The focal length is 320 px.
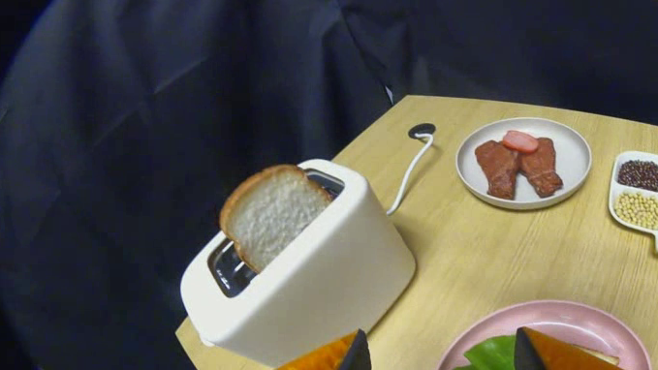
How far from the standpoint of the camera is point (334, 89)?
990 mm

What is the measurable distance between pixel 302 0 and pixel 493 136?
0.766m

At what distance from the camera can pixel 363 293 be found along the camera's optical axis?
28.8 centimetres

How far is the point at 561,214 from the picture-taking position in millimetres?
314

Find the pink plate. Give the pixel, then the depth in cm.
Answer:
[589, 325], 18.9 cm

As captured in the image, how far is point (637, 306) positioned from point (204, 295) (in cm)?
41.2

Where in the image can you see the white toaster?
(317, 271)

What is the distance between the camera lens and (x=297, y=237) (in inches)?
9.56

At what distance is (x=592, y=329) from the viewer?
0.606 feet

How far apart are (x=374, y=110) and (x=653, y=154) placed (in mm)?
869

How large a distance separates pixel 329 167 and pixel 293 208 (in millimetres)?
75

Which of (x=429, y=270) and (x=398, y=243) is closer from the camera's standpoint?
(x=398, y=243)

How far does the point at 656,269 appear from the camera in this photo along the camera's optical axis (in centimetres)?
18.8

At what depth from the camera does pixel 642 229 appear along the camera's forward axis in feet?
0.720

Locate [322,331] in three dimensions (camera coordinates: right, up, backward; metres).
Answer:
(-0.016, -0.152, -0.268)

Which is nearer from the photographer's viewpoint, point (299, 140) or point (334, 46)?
point (334, 46)

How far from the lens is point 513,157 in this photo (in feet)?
1.281

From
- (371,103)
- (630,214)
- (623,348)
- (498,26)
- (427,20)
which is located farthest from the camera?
(371,103)

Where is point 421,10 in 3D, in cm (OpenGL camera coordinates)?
(19.8, 55.0, -72.2)
